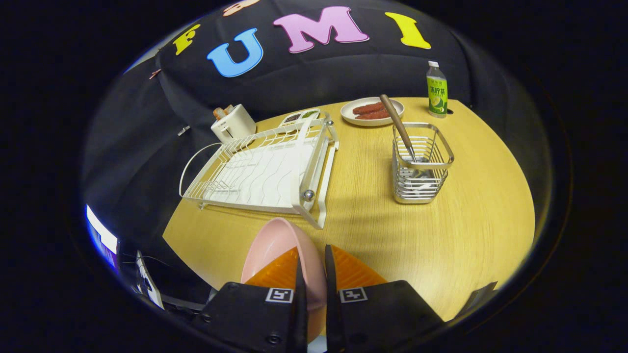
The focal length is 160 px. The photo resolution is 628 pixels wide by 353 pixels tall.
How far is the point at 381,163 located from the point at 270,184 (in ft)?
0.812

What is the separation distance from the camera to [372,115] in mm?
407

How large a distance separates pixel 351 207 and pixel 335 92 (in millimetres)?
607

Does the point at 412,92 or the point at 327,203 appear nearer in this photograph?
the point at 327,203

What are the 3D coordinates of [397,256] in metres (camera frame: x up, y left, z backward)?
(-0.111, -0.104, -0.171)

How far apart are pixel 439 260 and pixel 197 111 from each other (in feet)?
4.026

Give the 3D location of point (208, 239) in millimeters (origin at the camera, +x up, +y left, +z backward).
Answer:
(-160, 270, -307)

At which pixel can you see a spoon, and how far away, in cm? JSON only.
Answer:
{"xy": [400, 128], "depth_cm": 20.4}

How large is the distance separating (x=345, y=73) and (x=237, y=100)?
1.846 feet

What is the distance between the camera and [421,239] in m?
0.173

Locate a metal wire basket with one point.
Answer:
[422, 169]

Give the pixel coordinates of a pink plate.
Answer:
(274, 245)

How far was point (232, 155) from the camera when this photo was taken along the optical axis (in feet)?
1.720

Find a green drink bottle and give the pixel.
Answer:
[436,90]

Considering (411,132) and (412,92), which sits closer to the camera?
(411,132)

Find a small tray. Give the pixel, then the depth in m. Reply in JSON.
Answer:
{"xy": [299, 116], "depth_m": 0.538}

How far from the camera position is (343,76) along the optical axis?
52.5 centimetres

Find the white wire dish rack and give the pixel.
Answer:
(259, 169)

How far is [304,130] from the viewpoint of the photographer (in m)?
0.200

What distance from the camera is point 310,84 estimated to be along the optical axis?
1.885 ft

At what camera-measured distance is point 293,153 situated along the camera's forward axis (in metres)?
0.407

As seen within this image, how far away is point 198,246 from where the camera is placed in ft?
0.988

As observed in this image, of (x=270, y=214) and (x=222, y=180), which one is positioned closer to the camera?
(x=270, y=214)
